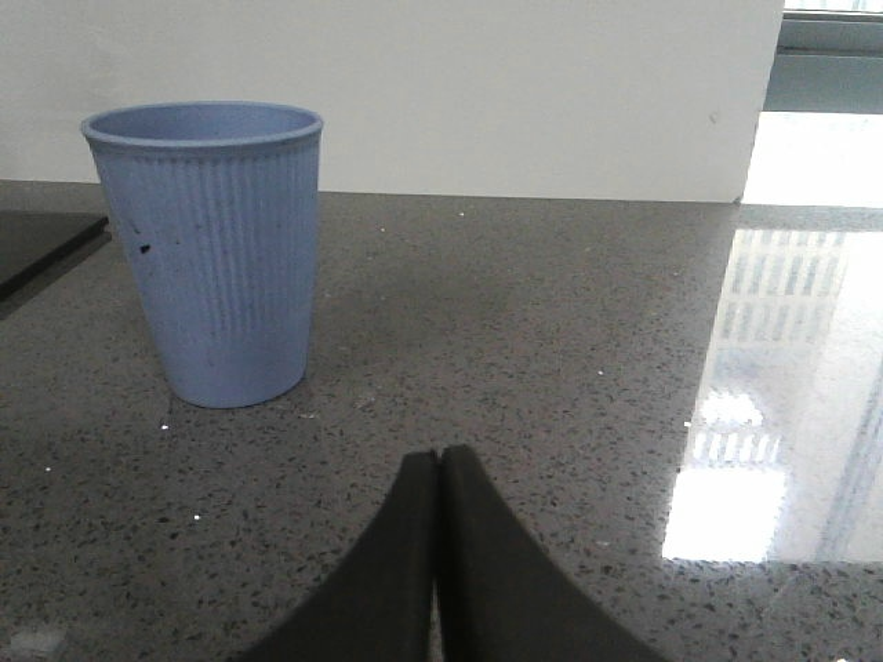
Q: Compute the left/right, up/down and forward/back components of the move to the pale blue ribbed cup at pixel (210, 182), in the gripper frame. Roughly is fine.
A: 8cm left / 3cm up / 12cm forward
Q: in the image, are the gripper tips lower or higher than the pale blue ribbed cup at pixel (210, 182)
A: lower
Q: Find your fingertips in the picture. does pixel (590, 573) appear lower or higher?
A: lower
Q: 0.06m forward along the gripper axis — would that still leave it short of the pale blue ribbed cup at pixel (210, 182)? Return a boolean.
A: true
